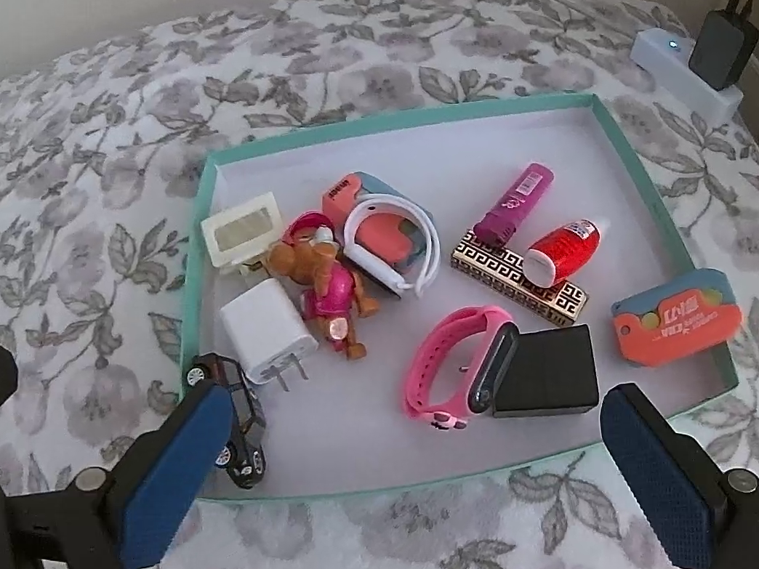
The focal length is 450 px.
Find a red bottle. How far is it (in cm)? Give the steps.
Location: (565, 247)
Endpoints: (547, 234), (578, 271)
Size in the image = sqrt((578 - 547)^2 + (271 - 234)^2) = 48 px
True size ≈ 2.6 cm
Distance from the camera = focal length * true size / size in the image = 450 * 2.6 / 48 = 24.4 cm
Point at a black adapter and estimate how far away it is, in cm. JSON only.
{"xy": [707, 62], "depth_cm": 30.1}
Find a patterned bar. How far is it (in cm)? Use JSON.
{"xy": [514, 291], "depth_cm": 24.1}
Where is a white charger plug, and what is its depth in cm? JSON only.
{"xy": [267, 331], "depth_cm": 22.2}
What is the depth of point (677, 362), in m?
0.223
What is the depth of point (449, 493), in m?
0.201
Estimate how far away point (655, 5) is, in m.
0.433
